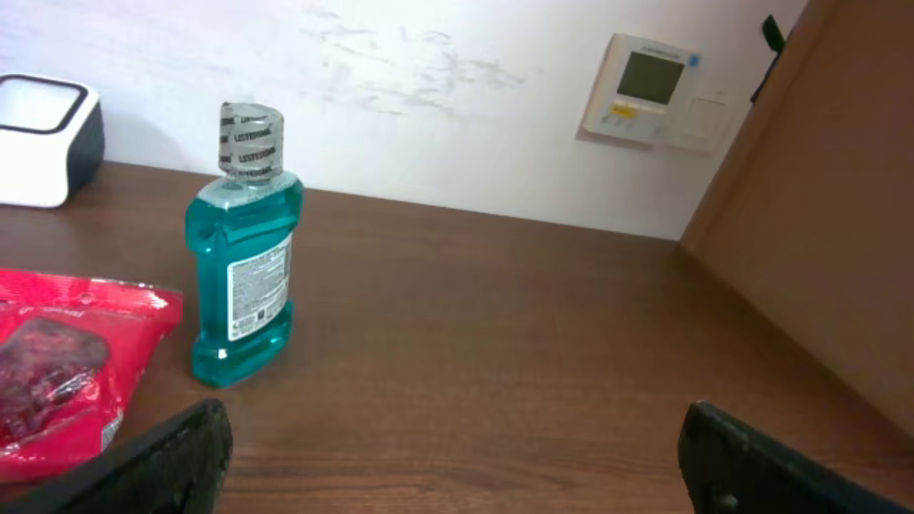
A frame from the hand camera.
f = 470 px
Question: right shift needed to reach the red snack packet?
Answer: No

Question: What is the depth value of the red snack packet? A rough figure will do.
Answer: 27 cm

